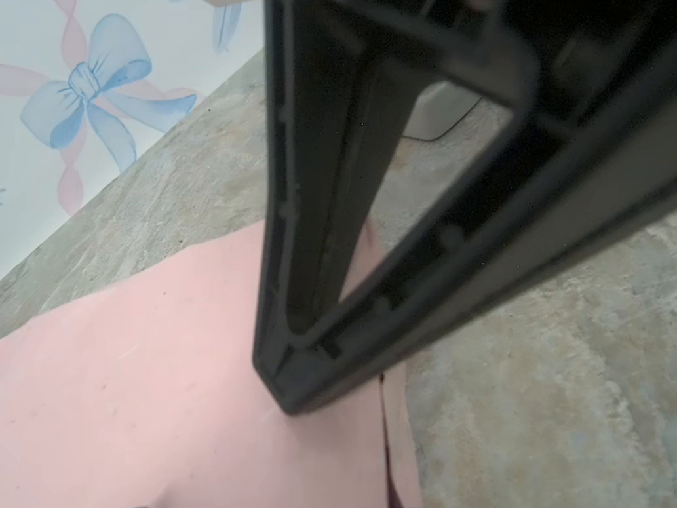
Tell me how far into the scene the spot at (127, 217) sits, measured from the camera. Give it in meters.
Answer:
0.364m.
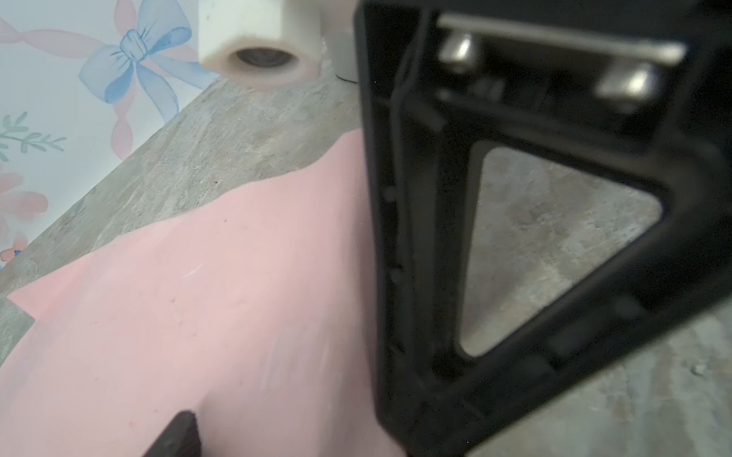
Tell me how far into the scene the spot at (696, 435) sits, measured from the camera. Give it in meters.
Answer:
0.126m.
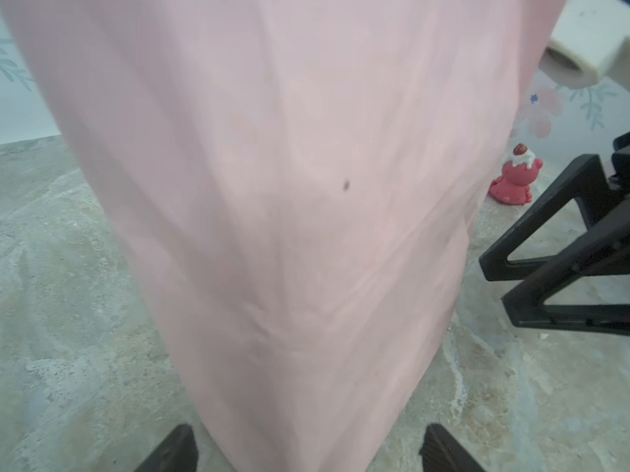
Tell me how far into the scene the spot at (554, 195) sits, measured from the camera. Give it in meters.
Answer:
0.177m.
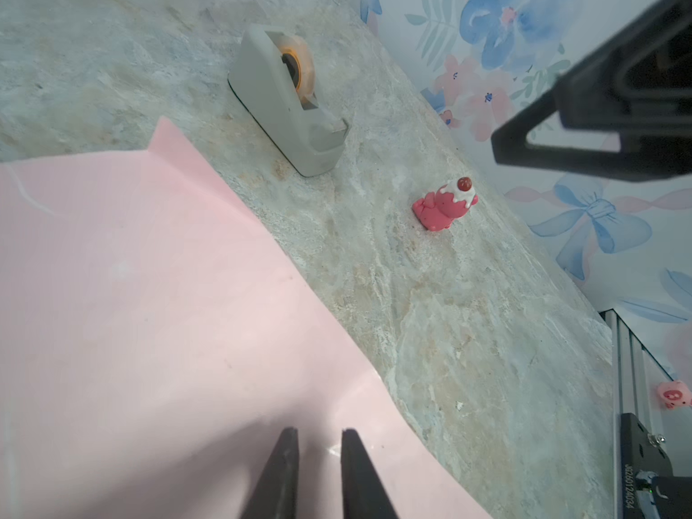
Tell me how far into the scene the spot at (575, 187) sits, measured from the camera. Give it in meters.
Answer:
0.520m.
